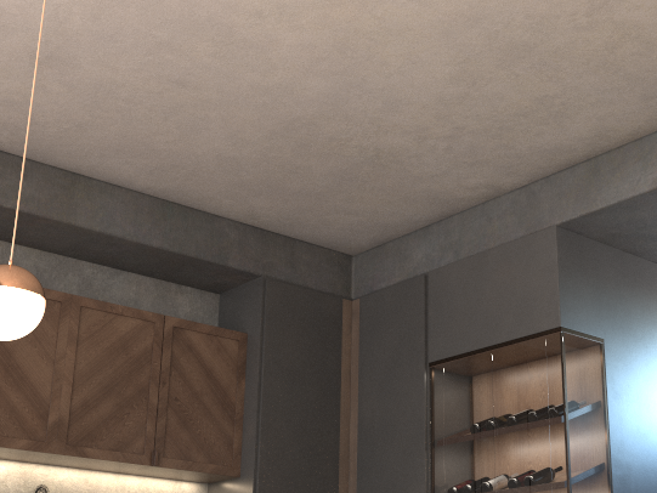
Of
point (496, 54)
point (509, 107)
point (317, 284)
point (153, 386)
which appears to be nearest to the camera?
point (496, 54)

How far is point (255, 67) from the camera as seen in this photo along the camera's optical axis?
190 inches

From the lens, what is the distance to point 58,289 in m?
6.22

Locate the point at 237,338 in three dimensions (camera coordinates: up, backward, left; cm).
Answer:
(-55, -645, 54)

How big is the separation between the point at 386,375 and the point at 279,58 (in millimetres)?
2394

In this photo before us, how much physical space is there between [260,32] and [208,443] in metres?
2.61

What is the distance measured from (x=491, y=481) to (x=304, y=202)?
75.0 inches

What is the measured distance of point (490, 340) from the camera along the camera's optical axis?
5832 mm

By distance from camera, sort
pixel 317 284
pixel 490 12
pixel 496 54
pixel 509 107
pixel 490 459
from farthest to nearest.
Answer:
pixel 317 284 > pixel 490 459 > pixel 509 107 > pixel 496 54 > pixel 490 12

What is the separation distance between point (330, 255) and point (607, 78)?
2.58m

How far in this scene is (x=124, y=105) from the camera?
17.0ft

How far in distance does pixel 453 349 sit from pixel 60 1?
2.89 m

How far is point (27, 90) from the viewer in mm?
5088

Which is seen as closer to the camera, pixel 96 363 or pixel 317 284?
pixel 96 363

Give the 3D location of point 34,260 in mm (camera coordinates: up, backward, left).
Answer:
(-82, -6175, 1660)

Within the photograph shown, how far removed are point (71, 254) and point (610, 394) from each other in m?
3.13

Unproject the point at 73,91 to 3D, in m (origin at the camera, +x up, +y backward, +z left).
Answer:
(0.72, -5.08, 1.18)

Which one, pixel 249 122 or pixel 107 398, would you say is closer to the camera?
pixel 249 122

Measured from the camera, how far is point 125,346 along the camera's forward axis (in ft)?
19.6

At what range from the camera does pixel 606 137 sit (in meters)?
5.34

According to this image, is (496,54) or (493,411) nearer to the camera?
(496,54)

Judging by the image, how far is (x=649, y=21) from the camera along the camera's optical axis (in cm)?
436

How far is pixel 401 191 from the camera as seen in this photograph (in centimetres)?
603
